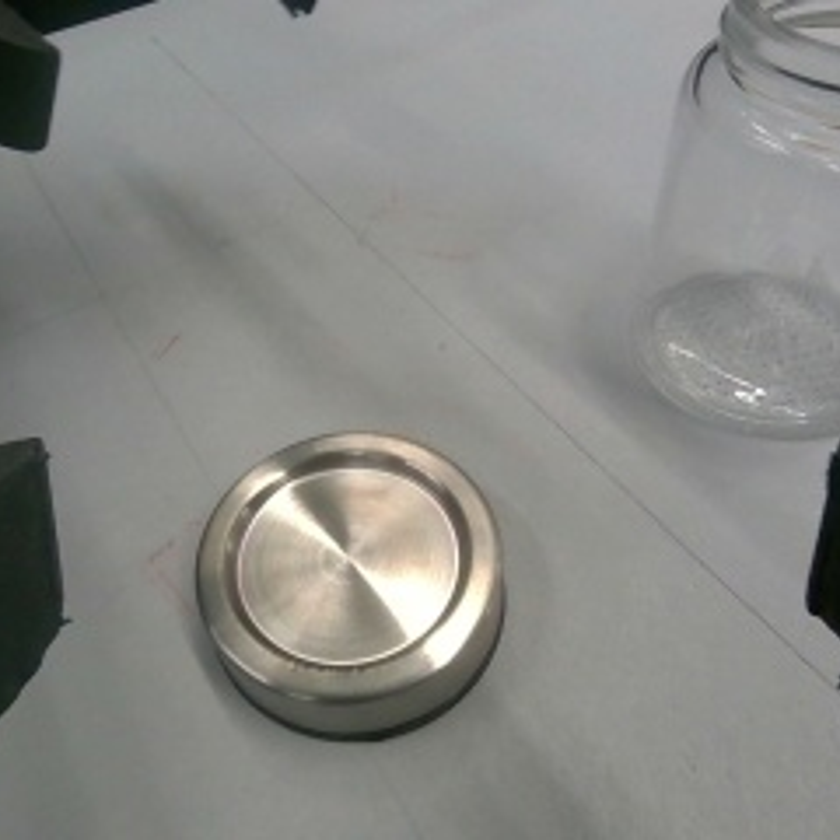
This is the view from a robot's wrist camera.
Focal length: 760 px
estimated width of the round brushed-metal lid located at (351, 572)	69 mm
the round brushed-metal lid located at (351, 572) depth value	173 mm
